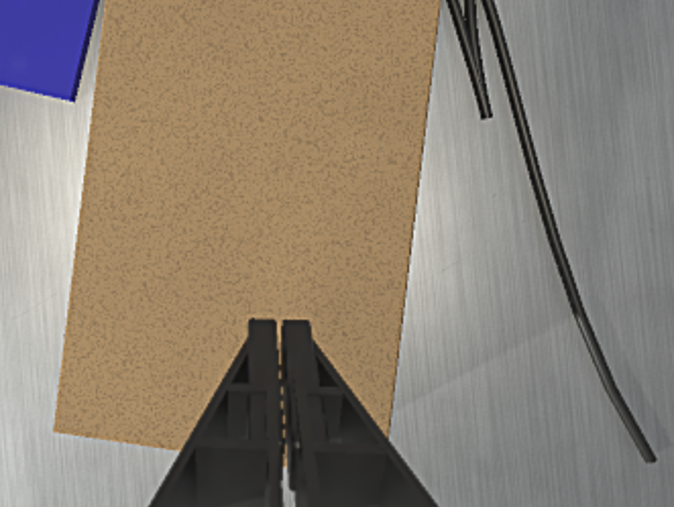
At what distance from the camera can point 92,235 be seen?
6.76 inches

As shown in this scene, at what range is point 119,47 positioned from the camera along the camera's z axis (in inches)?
6.64

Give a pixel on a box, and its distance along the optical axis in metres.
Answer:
(247, 153), 0.176 metres

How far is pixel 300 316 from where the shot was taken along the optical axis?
18.2 centimetres

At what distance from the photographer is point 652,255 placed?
242 mm

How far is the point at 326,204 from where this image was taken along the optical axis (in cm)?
18.1

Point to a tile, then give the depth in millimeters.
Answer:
[17,7], 198 millimeters
